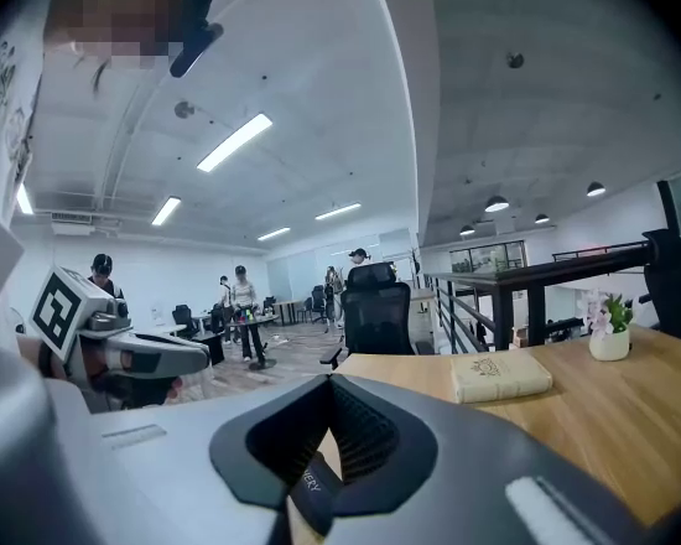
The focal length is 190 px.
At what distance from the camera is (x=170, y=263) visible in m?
3.845

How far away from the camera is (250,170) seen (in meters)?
3.384

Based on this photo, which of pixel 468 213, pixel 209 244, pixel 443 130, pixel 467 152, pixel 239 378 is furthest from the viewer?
pixel 468 213

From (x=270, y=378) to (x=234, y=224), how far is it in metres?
5.236

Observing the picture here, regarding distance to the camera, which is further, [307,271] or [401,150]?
[307,271]

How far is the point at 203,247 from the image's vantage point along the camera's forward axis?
4.724m

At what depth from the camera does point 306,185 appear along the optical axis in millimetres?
4391

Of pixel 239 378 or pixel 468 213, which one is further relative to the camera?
pixel 468 213

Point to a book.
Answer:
[502,374]

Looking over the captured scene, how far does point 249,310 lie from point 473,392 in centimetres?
307.1

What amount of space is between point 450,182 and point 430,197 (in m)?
2.703

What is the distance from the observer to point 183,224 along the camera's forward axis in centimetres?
408.5

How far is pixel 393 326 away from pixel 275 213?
17.484 ft

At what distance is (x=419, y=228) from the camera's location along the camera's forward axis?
14.758ft

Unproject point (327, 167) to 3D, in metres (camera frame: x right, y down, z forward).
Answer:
(-0.276, -2.340, 3.875)

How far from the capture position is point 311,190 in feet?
15.259

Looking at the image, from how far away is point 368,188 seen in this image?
4.915 meters

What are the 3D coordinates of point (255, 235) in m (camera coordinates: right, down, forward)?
(-2.978, -1.315, 6.166)
